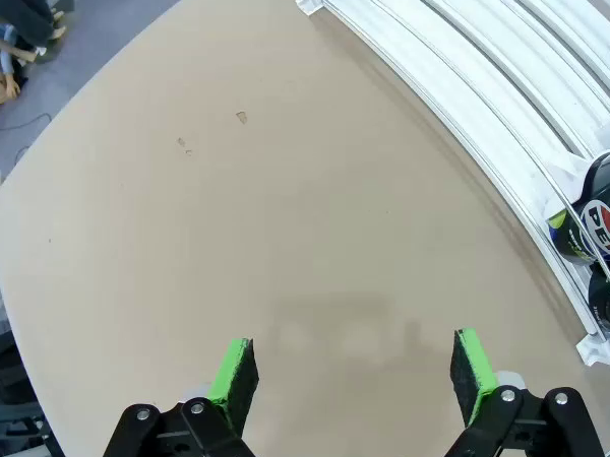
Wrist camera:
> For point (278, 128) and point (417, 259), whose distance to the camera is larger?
Point (278, 128).
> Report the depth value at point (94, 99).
34.3 cm.
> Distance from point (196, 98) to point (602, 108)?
34.6 cm.
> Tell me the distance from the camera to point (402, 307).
23.9 cm.
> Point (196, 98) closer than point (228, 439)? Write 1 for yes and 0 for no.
0
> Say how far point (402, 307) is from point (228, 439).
17.8 cm.
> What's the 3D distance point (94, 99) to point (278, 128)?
23.0 cm.
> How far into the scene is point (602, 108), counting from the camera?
21.4 cm.
